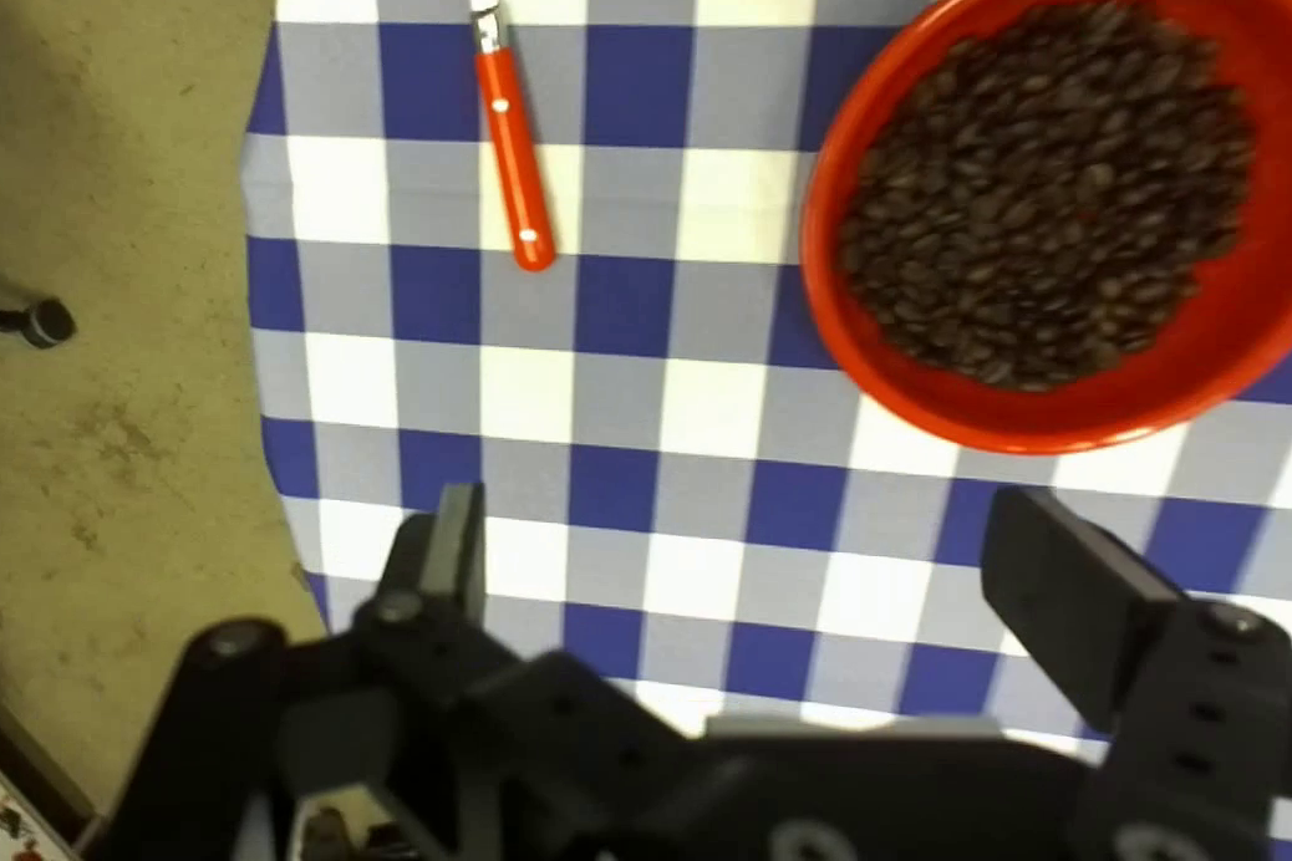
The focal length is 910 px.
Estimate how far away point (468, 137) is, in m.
0.36
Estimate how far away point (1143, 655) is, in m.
0.12
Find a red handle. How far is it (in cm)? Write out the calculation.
Location: (494, 62)
Edges: (494, 52), (538, 270)
Apparent span = sqrt((538 - 494)^2 + (270 - 52)^2) = 222 px
Physical span ≈ 8.3 cm
Distance = focal length * physical span / apparent span = 910 * 8.3 / 222 = 34.0 cm
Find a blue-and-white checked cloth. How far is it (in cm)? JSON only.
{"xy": [733, 520], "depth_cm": 41.3}
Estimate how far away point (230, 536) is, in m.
1.40
